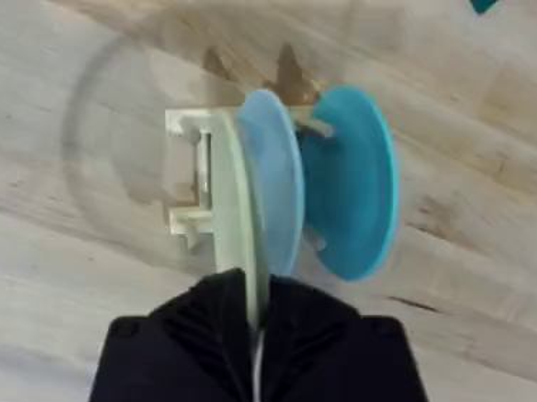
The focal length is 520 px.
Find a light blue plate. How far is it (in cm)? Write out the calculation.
Location: (265, 121)
Edges: (259, 90), (294, 260)
Size in pixels = sqrt((294 - 259)^2 + (260 - 90)^2) = 174 px
Actual size ≈ 9.6 cm
Depth = focal length * actual size / size in pixels = 520 * 9.6 / 174 = 28.7 cm
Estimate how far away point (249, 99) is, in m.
0.300
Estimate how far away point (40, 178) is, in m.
0.341
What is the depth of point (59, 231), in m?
0.355
